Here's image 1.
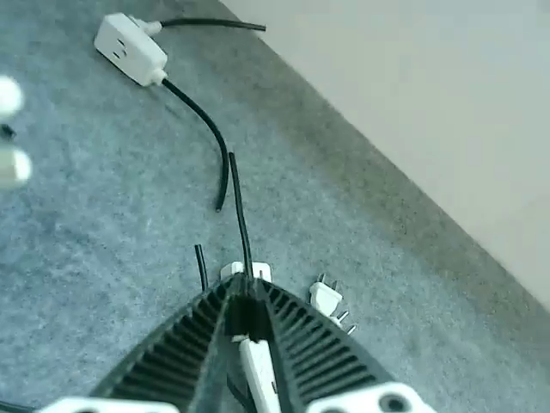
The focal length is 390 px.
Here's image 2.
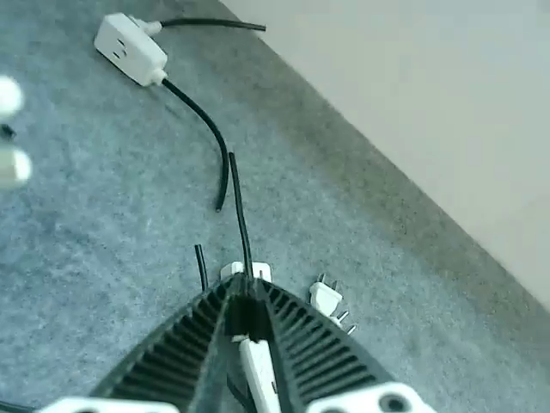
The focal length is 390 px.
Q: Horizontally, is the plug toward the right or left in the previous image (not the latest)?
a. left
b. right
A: a.
